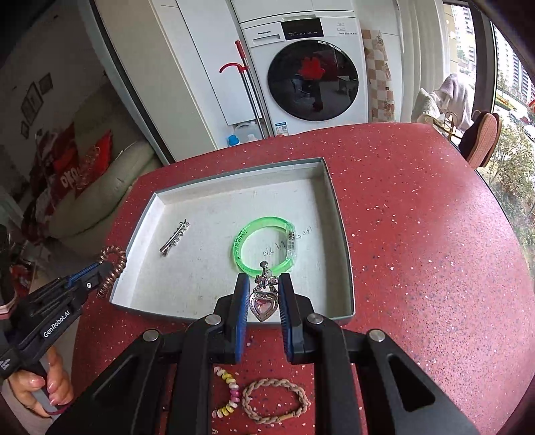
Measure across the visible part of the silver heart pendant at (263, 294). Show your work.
Actual span ≈ 3.9 cm
Endpoints: (263, 261), (263, 321)
Span in the image = 321 - 261 = 60 px
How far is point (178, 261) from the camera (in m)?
0.26
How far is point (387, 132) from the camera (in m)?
0.33
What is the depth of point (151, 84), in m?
0.66
